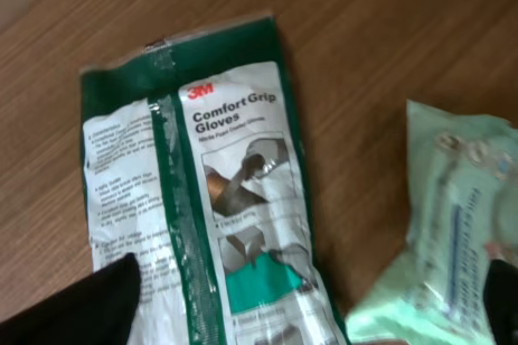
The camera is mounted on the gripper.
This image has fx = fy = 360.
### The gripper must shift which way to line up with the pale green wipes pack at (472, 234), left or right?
right

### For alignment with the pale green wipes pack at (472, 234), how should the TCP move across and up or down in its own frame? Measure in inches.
2.9in to the right; 1.4in down

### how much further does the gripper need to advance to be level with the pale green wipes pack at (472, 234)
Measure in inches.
2.4in

